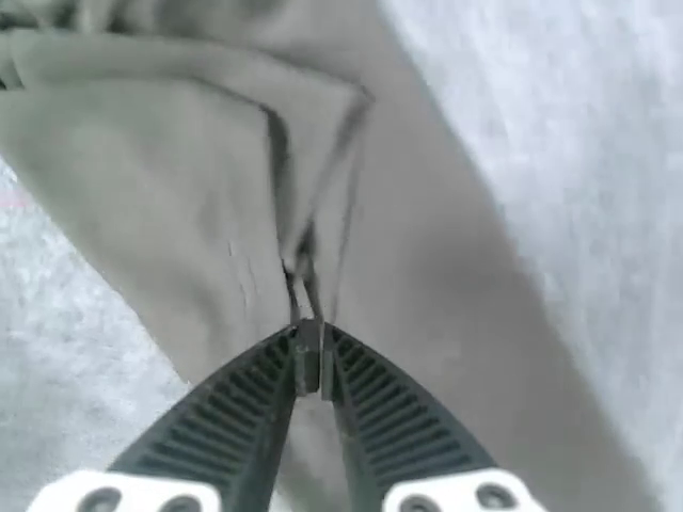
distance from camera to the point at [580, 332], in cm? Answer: 20.7
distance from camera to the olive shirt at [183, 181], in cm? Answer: 16.1
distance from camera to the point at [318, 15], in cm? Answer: 16.0
